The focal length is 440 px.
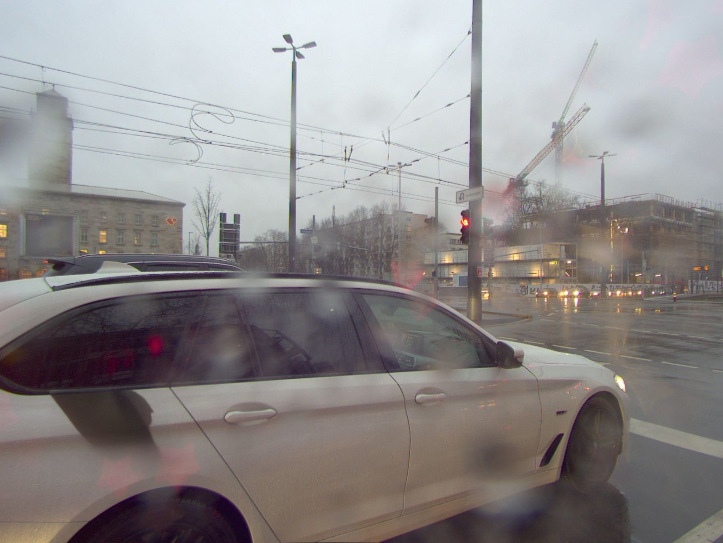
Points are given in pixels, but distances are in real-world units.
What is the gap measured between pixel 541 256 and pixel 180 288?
80.5 m

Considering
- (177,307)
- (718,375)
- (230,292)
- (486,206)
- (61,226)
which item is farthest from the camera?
(61,226)

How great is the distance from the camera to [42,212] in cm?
4483

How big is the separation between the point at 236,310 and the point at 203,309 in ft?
0.50

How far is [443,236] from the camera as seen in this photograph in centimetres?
1534

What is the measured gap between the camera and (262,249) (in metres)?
2.24

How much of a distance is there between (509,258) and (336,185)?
64.6 meters

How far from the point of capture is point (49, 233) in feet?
148

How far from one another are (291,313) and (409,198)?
1336 centimetres

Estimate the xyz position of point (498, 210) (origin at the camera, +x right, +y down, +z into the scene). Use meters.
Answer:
(4.41, -1.89, 14.62)

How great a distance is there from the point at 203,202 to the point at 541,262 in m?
66.3

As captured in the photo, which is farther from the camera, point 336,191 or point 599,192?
point 599,192

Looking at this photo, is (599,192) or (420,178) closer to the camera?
(420,178)

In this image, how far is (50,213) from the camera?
148 feet

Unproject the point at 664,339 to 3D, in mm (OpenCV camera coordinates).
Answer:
(7116, 1537, 10841)

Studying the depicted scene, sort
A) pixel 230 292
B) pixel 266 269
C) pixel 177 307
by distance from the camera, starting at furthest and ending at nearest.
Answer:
pixel 266 269, pixel 230 292, pixel 177 307

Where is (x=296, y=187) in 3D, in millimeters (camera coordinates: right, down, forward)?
(-3399, -4165, 22957)

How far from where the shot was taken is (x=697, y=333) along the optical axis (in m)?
12.1

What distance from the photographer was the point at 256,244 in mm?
2164

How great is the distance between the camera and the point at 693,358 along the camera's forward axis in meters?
8.28

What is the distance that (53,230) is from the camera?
45.2 m

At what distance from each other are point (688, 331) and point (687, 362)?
532 cm

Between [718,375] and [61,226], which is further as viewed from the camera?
[61,226]
